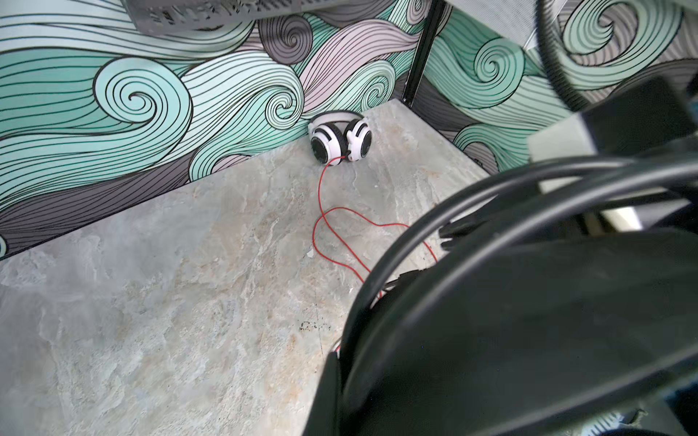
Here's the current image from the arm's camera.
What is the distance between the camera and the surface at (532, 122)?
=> About 25.3 inches
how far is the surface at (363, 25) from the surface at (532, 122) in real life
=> About 19.5 inches
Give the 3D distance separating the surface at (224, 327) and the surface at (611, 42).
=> About 35.5 inches
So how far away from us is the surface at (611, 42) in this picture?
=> About 19.0 inches
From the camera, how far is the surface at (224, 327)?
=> About 17.3 inches
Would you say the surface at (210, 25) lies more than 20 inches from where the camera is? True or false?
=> False
